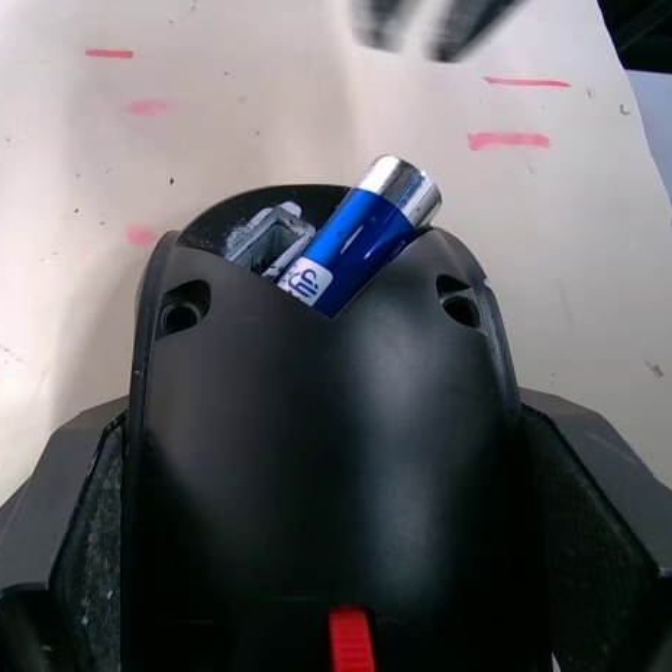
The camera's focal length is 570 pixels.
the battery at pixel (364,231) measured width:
1.2 cm
